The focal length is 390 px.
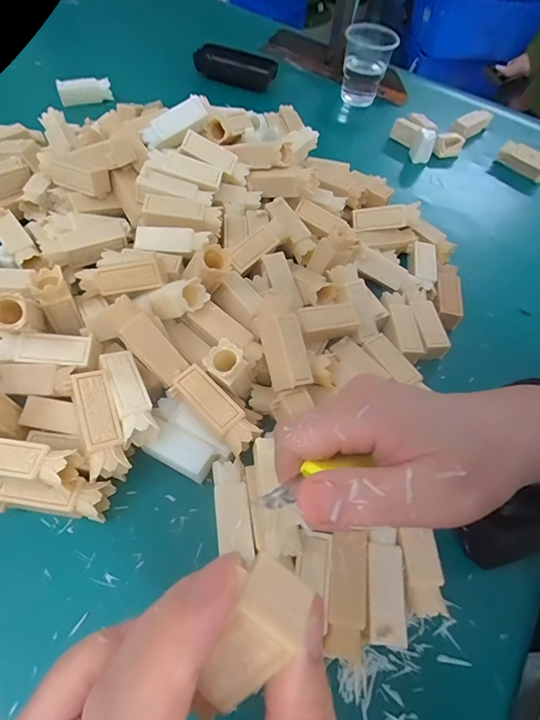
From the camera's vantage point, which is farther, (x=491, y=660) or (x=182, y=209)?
(x=182, y=209)

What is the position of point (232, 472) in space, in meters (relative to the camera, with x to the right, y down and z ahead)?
(-0.023, 0.069, 0.235)

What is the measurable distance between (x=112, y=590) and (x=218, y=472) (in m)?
0.084

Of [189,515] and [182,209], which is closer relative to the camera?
[189,515]

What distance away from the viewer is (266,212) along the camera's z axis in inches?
13.22

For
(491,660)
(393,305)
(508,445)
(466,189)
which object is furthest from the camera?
(466,189)

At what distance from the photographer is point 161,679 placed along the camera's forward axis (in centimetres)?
7.9

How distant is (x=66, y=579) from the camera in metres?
0.216

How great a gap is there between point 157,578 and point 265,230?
255 mm

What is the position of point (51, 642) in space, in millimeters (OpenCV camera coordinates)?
(-113, 145, 199)

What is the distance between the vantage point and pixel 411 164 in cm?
46.6

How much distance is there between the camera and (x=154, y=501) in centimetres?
24.1

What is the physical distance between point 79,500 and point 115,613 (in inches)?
2.47

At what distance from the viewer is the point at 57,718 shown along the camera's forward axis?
0.332ft

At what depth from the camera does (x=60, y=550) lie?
0.223m

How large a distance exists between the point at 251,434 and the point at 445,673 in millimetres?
162

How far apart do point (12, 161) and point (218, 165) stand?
177 mm

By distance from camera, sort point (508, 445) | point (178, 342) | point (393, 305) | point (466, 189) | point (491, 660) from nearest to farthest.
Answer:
point (508, 445) < point (491, 660) < point (178, 342) < point (393, 305) < point (466, 189)

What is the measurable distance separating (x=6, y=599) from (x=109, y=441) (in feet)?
0.326

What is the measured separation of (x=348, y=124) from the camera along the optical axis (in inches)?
20.33

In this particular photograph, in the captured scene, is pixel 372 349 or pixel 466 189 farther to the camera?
pixel 466 189

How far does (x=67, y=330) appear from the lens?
27.8 centimetres

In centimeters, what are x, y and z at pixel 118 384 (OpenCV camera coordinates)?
(-9.3, 1.5, 23.6)
